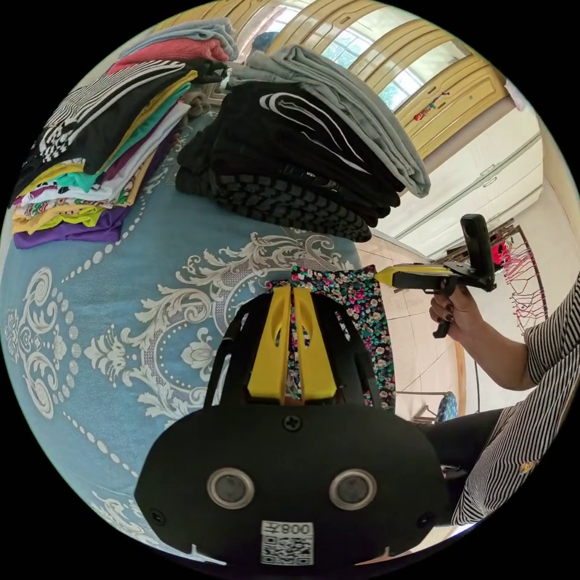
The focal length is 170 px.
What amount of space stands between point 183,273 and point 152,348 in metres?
0.107

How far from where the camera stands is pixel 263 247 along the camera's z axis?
273 mm

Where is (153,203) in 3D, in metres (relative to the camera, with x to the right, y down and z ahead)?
(-0.237, -0.156, 0.202)

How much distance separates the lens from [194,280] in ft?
0.677

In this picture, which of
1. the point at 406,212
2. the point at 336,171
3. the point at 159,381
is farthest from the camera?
the point at 406,212

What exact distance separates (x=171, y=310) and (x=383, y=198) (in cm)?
42.9

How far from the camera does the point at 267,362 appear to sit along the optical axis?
7.2cm

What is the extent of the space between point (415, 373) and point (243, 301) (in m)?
1.895

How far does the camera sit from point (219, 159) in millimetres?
176

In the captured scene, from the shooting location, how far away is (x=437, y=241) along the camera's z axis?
182.4cm

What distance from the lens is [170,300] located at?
0.602 feet

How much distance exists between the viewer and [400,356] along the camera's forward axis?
1.286 meters

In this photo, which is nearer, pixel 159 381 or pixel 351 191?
pixel 159 381

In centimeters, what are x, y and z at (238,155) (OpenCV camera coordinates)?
(-7.2, -18.7, 17.4)

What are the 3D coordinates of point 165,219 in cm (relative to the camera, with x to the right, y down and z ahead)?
(-20.1, -12.1, 20.8)

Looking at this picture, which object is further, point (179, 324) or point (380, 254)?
point (380, 254)

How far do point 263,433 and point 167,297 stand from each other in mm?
210

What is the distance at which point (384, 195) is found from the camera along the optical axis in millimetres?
287

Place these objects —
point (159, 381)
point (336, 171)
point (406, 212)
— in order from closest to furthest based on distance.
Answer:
point (159, 381) < point (336, 171) < point (406, 212)

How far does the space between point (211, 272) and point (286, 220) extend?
171 mm

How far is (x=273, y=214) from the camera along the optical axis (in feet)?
0.934

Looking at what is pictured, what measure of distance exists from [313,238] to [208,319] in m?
0.248

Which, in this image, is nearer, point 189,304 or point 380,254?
point 189,304
